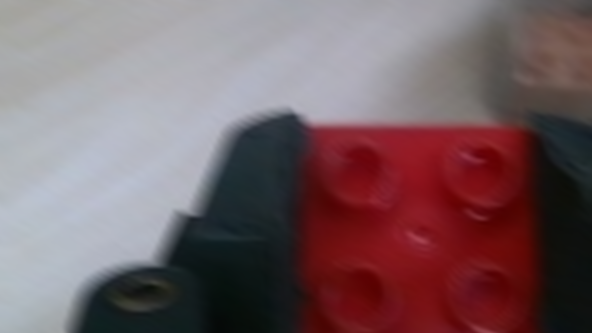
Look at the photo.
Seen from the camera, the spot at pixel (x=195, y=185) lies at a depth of 27.0 cm.
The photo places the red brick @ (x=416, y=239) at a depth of 10.4 cm.
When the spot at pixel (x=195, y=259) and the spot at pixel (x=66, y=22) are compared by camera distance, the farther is the spot at pixel (x=66, y=22).
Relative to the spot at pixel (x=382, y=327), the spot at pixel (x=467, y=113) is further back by 17.8 cm.
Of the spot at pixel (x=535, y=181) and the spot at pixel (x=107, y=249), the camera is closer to the spot at pixel (x=535, y=181).
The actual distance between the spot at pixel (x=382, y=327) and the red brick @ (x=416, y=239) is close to 1.3 cm.
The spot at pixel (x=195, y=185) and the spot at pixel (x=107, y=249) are 3.7 cm apart.
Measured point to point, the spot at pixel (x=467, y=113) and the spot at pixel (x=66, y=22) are 16.2 cm apart.
